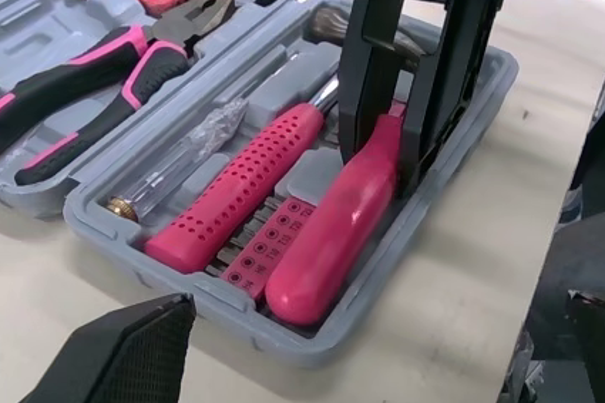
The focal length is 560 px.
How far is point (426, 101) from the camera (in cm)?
19.3
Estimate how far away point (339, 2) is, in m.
0.289
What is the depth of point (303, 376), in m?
0.182
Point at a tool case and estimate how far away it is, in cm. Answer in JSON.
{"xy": [34, 22], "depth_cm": 28.7}
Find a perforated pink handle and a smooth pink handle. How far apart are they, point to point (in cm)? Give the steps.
Perforated pink handle: pixel (187, 245), depth ≈ 19.6 cm
Smooth pink handle: pixel (309, 274), depth ≈ 18.7 cm
Gap across the image ≈ 4.4 cm
Depth gap = 19.6 - 18.7 = 0.9 cm
Distance = sqrt(gap across the image^2 + depth gap^2) = sqrt(4.4^2 + 0.9^2) = 4.5 cm
